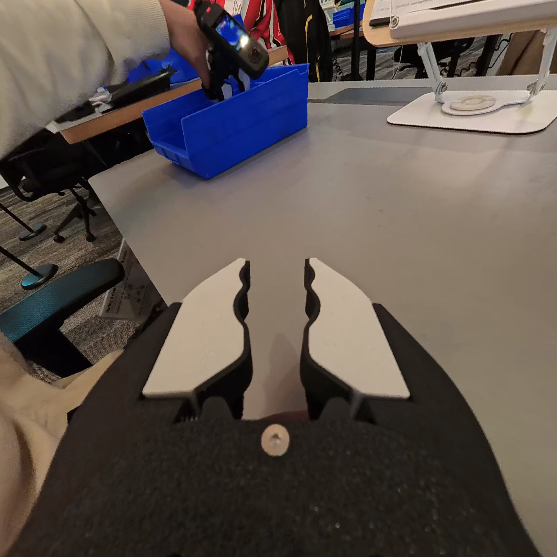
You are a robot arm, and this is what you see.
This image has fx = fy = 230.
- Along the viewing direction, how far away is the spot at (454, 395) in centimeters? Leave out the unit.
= 6.2
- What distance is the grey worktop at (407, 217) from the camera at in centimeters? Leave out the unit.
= 25.8
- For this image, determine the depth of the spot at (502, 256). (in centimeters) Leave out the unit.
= 20.1
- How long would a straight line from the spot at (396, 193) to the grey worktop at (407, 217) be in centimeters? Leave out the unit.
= 5.0
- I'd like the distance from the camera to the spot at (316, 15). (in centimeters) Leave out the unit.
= 116.9
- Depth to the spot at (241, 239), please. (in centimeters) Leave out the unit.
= 29.5
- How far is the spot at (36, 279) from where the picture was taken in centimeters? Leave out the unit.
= 167.5
